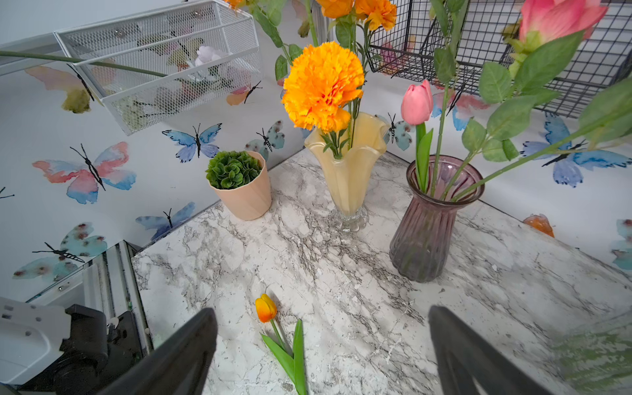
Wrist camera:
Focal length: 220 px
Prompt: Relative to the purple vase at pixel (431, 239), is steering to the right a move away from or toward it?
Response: toward

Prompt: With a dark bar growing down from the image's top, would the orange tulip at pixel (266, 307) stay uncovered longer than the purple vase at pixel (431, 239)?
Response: yes

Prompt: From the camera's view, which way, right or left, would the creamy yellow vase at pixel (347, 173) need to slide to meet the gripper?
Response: left

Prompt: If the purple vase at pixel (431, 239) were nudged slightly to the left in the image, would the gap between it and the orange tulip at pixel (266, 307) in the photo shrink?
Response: yes

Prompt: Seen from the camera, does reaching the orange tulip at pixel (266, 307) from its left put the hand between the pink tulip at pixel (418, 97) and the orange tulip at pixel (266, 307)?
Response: no

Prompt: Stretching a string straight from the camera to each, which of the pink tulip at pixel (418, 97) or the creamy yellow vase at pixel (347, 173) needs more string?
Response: the creamy yellow vase

